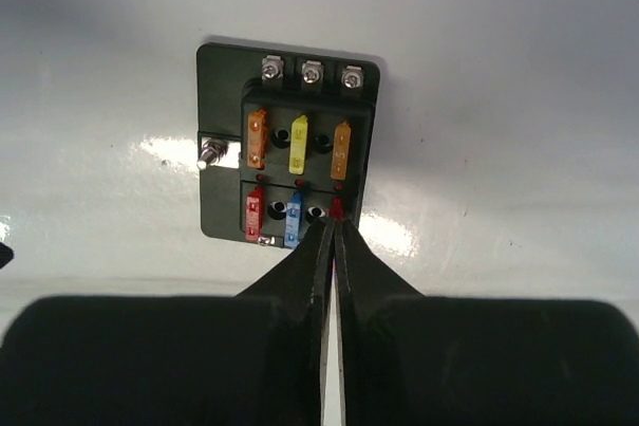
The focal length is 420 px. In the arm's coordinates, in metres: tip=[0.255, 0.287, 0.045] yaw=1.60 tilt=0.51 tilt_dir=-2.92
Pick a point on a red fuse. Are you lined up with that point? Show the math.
Red fuse: at (255, 200)
Where the gripper would land: (329, 214)
Offset right in the image ≈ -0.026 m
Offset up in the image ≈ 0.007 m
Image right, in the arm's axes = (cos(yaw), sin(yaw)) = (cos(1.60), sin(1.60)) = (-0.029, 1.000)
Image up, in the arm's axes = (-sin(yaw), cos(yaw)) = (-1.000, -0.029)
Move = offset right × image right + offset up × image up = -0.026 × (-0.029, 1.000) + 0.007 × (-1.000, -0.029) = (-0.006, -0.026) m
Target = tip + move = (0.255, 0.287) + (-0.006, -0.026) = (0.249, 0.261) m
Length of the move = √((-0.006)² + (-0.026)²) = 0.027 m
Lined up (within 0.02 m)? 0.027 ≥ 0.02, so no
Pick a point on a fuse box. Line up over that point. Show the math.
Fuse box: at (287, 116)
Where the gripper would land: (329, 214)
Offset right in the image ≈ -0.014 m
Offset up in the image ≈ 0.037 m
Image right, in the arm's axes = (cos(yaw), sin(yaw)) = (cos(1.60), sin(1.60)) = (-0.029, 1.000)
Image up, in the arm's axes = (-sin(yaw), cos(yaw)) = (-1.000, -0.029)
Move = offset right × image right + offset up × image up = -0.014 × (-0.029, 1.000) + 0.037 × (-1.000, -0.029) = (-0.037, -0.015) m
Target = tip + move = (0.255, 0.287) + (-0.037, -0.015) = (0.218, 0.272) m
Length of the move = √((-0.037)² + (-0.015)²) = 0.040 m
Lined up before the move (within 0.02 m)? 0.040 ≥ 0.02, so no
